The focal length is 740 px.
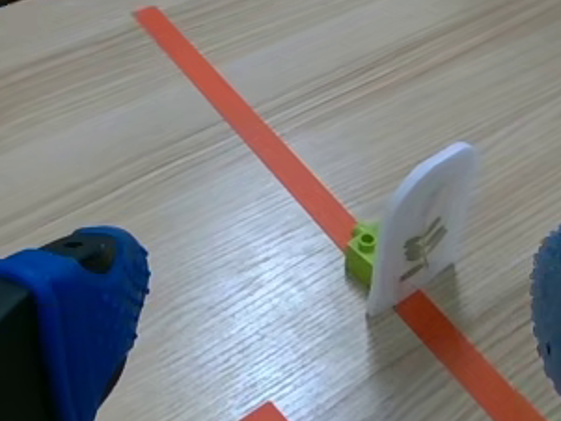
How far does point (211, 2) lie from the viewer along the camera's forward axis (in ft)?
1.847

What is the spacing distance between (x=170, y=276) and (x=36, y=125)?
154 mm

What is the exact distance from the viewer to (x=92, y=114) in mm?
482

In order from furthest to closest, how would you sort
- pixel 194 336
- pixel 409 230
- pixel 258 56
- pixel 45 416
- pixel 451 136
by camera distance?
pixel 258 56 → pixel 451 136 → pixel 194 336 → pixel 409 230 → pixel 45 416

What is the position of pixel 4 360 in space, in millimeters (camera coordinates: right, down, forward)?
(-35, 19, 92)

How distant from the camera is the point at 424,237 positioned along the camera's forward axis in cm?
35.7

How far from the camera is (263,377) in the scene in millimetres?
361

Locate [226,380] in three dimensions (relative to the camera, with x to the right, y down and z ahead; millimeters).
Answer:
(-27, 84, 359)

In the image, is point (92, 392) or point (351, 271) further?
point (351, 271)

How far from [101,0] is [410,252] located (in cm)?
34.0

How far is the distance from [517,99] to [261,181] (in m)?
0.186

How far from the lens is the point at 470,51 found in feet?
1.724

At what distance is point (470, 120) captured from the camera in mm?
479

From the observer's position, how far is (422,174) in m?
0.317

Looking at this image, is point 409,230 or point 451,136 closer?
point 409,230

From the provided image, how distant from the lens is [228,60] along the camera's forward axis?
0.518 m

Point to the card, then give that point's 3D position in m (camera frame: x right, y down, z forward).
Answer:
(425, 222), at (0.069, 0.006, 0.348)

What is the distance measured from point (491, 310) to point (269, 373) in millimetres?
123
